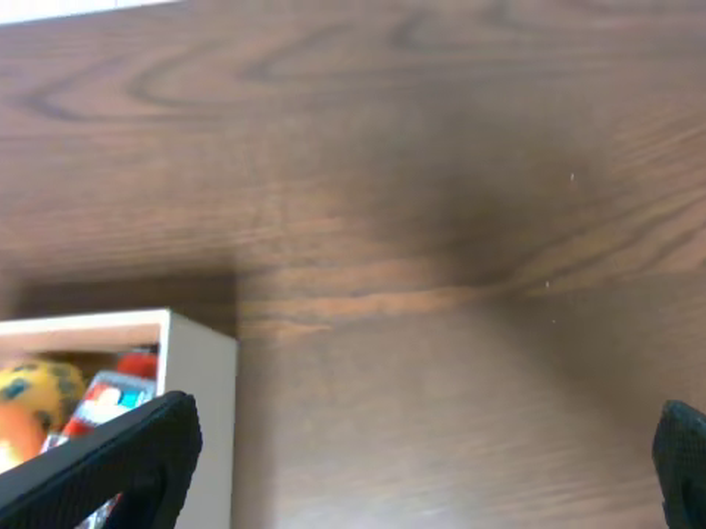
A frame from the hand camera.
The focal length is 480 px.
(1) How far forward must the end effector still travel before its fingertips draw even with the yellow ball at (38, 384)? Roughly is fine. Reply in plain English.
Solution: Estimated 6 inches.
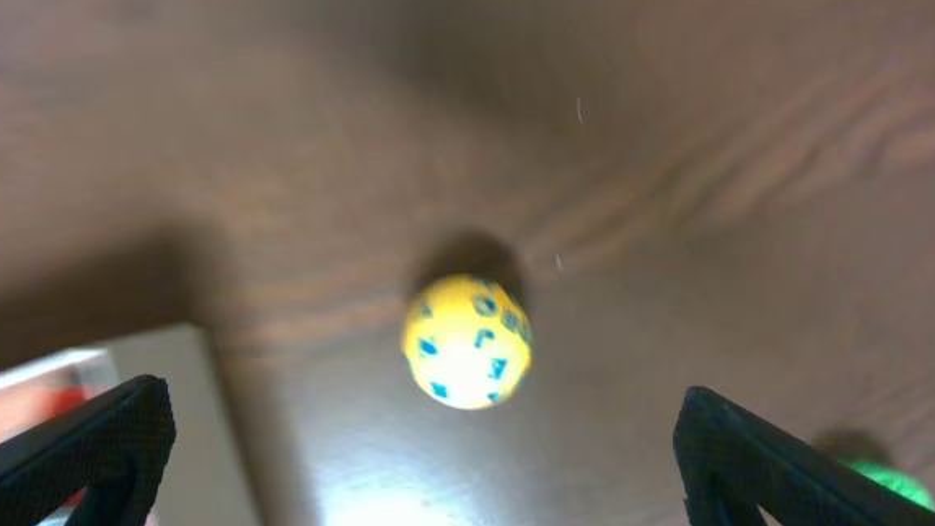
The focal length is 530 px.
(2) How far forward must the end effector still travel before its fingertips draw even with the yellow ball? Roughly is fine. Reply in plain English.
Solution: Estimated 5 inches.
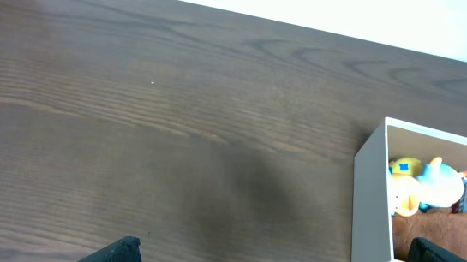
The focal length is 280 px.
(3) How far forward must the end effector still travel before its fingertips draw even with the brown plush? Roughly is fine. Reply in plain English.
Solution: Estimated 6 inches.
